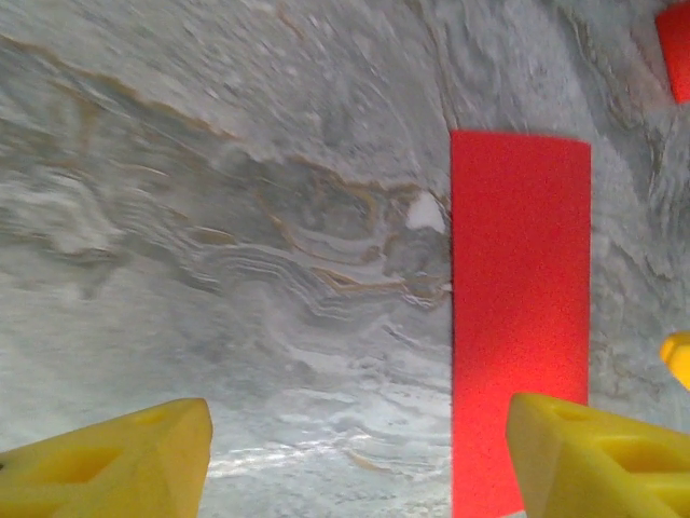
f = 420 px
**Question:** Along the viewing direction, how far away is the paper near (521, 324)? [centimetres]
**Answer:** About 22.6 cm.

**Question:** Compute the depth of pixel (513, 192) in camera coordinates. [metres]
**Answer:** About 0.218 m.

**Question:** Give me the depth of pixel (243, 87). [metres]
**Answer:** Maybe 0.151 m.

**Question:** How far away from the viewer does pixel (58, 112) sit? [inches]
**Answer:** About 4.9 in.

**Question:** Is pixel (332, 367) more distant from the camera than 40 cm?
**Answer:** no

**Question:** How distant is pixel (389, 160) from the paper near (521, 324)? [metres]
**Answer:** That's roughly 0.116 m.

